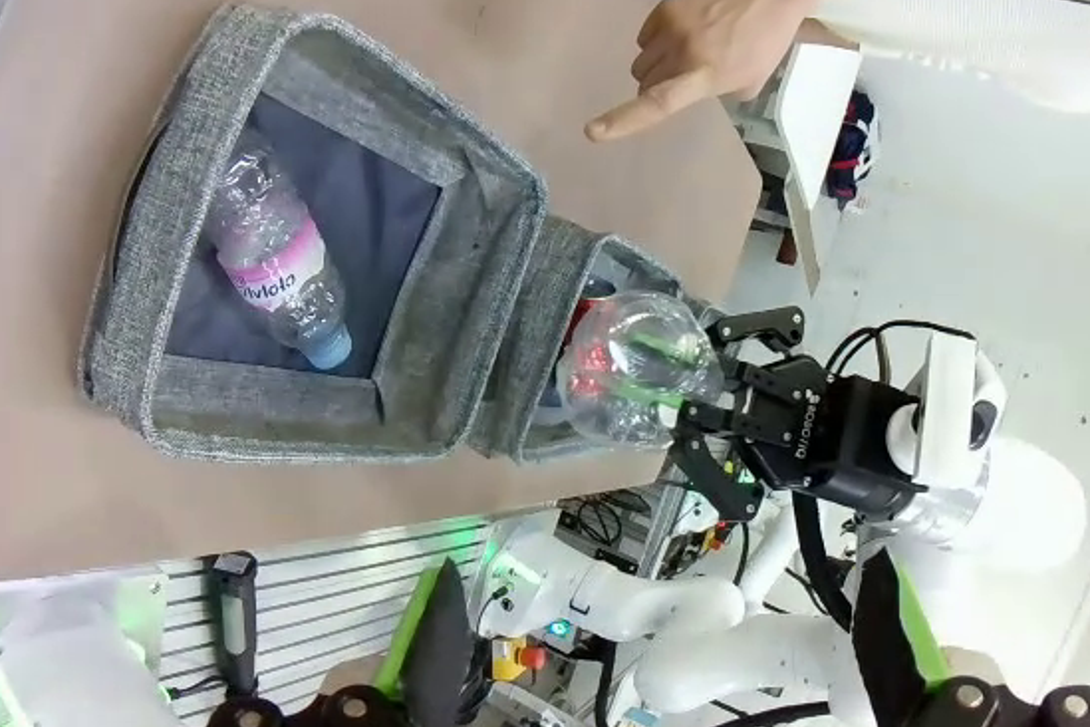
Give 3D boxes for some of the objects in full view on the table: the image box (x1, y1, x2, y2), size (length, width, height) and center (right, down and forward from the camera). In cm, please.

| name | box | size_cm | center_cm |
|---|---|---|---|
| gray fabric storage bin | [79, 6, 546, 463] | [29.1, 22.8, 8.4] | [-12.6, -5.9, 42.9] |

